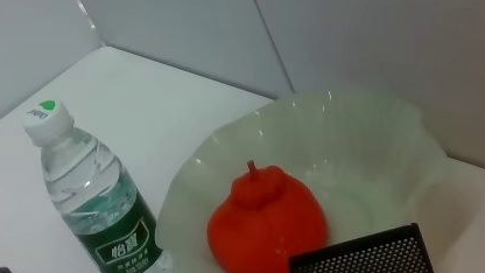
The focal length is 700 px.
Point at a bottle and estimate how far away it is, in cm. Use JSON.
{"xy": [97, 201], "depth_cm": 51.3}
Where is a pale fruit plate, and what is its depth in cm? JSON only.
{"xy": [391, 139], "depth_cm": 53.3}
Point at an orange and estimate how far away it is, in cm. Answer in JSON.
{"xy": [266, 224], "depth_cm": 49.6}
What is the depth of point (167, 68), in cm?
86.1
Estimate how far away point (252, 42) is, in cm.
67.5
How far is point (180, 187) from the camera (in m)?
0.565
